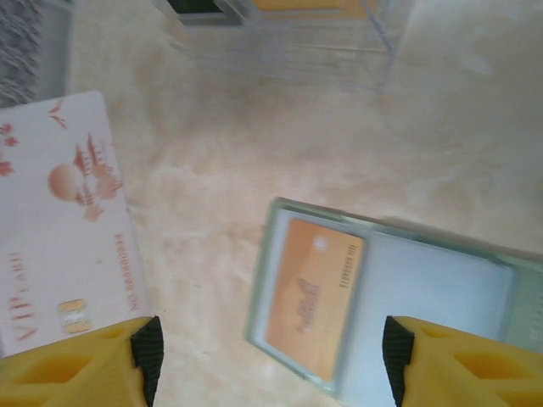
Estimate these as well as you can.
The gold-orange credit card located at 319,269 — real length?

approximately 86 millimetres

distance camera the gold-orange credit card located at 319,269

approximately 201 millimetres

